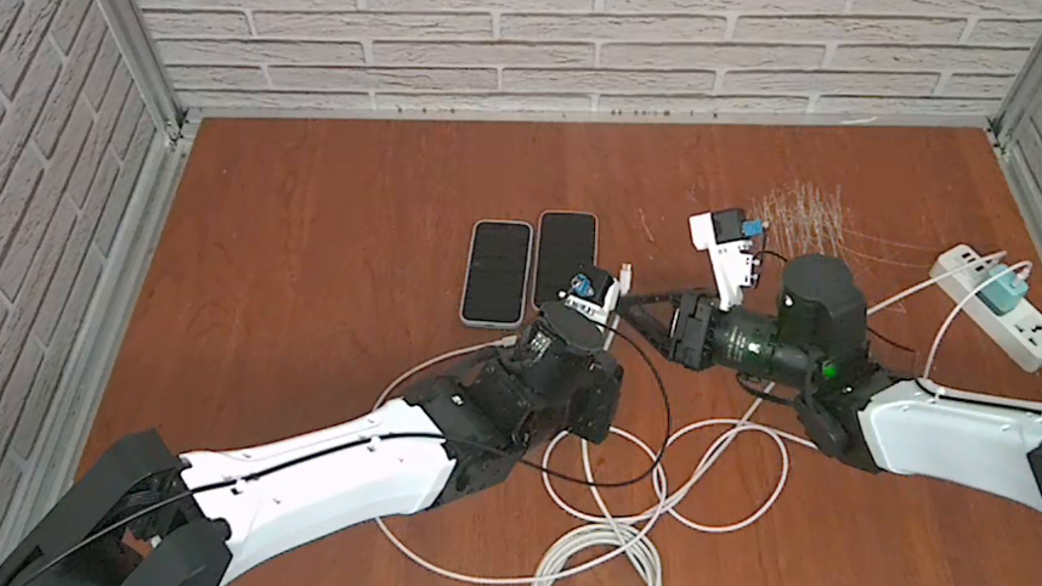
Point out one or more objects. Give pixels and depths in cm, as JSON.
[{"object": "teal charger plug", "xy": [1002, 294], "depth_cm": 97.5}]
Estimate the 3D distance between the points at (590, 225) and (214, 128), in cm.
54.7
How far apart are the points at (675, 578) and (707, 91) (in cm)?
65.8
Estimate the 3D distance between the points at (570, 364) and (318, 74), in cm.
71.5
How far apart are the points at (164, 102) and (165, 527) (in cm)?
86.7
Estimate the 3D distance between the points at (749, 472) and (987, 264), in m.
0.390
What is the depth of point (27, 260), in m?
0.940
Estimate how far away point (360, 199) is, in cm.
114.5
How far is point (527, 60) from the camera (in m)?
1.196
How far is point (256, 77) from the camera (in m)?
1.217
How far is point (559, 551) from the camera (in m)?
0.852
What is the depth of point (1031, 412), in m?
0.555
